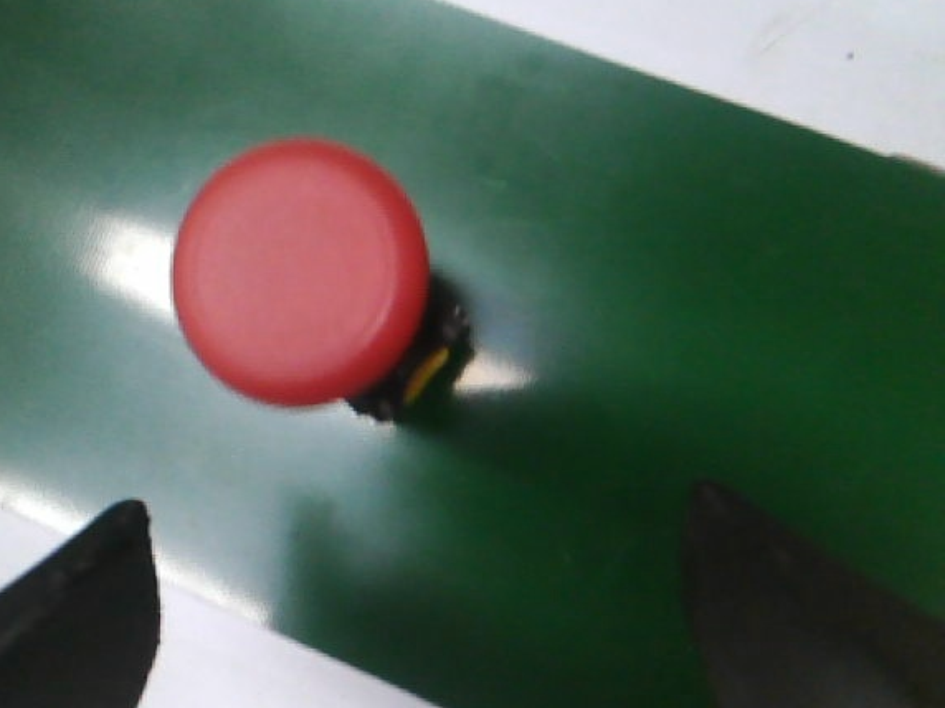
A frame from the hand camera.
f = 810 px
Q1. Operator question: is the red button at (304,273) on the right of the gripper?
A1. nope

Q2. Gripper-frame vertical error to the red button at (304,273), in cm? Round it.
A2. A correction of 4 centimeters up.

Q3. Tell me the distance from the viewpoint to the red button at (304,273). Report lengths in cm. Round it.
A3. 12 centimeters.

